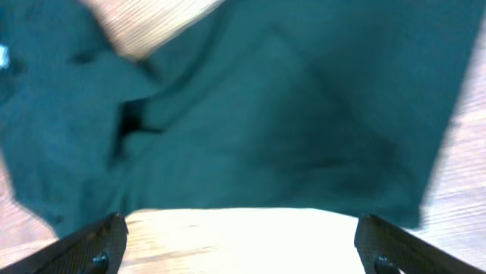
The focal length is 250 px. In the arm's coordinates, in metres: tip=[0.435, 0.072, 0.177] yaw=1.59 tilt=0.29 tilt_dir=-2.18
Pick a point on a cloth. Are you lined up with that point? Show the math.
Cloth: at (282, 111)
Where the gripper would land: (282, 126)
Error right in the picture: about 0.000 m
Error up in the picture: about 0.017 m
Picture right, in the arm's axes = (cos(yaw), sin(yaw)) = (cos(1.59), sin(1.59)) = (-0.019, 1.000)
Picture up, in the arm's axes = (-sin(yaw), cos(yaw)) = (-1.000, -0.019)
Move = error right * picture right + error up * picture up = 0.000 * (-0.019, 1.000) + 0.017 * (-1.000, -0.019) = (-0.017, 0.000) m
Target = tip + move = (0.435, 0.072) + (-0.017, 0.000) = (0.418, 0.072) m
Distance to move = sqrt((-0.017)^2 + 0.000^2) = 0.017 m
Lined up (within 0.02 m)? 0.017 < 0.02, so yes
